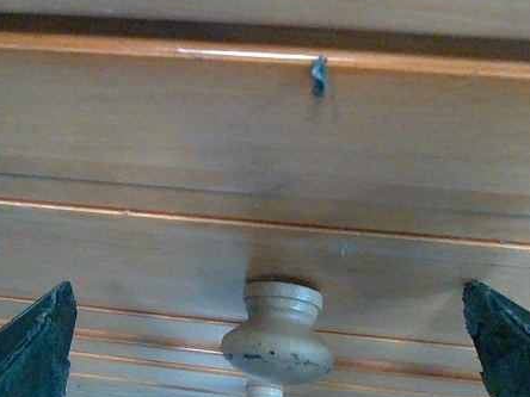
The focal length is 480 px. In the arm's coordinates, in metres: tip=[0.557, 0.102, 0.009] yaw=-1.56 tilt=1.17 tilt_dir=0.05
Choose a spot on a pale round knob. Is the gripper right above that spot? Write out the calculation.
Pale round knob: at (276, 339)
Going straight down, the gripper lands at: (261, 293)
Error right in the image: about 0.003 m
Error up in the image: about -0.010 m
Image right, in the arm's axes = (cos(yaw), sin(yaw)) = (cos(-1.56), sin(-1.56)) = (0.011, -1.000)
Image up, in the arm's axes = (-sin(yaw), cos(yaw)) = (1.000, 0.011)
Move = error right * image right + error up * image up = 0.003 * (0.011, -1.000) + (-0.010) * (1.000, 0.011) = (-0.010, -0.003) m
Target = tip + move = (0.557, 0.102) + (-0.010, -0.003) = (0.547, 0.099) m
Length of the move = sqrt((-0.010)^2 + (-0.003)^2) = 0.010 m
Lined up (within 0.02 m)? 0.010 < 0.02, so yes
